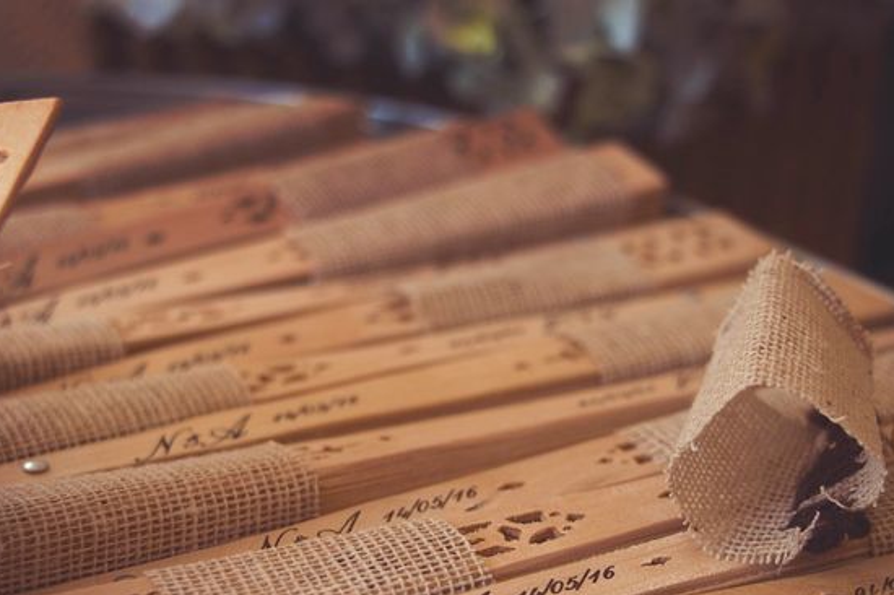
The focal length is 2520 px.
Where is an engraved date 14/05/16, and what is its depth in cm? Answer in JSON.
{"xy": [564, 584], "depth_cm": 48.0}
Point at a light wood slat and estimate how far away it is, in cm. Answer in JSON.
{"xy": [275, 257], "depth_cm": 62.5}
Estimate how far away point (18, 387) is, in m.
0.56
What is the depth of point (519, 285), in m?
0.61
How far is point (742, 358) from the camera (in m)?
0.48
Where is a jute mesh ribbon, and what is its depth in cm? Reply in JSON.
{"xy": [137, 512], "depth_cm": 49.0}
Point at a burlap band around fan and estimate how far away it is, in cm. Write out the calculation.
Location: (478, 217)
Opposite edges: (299, 252), (660, 184)
Span in pixels = sqrt((660 - 299)**2 + (252 - 184)**2) = 367 px
Actual span ~ 9.4 cm
Depth = focal length * actual span / span in pixels = 2520 * 9.4 / 367 = 64.5 cm
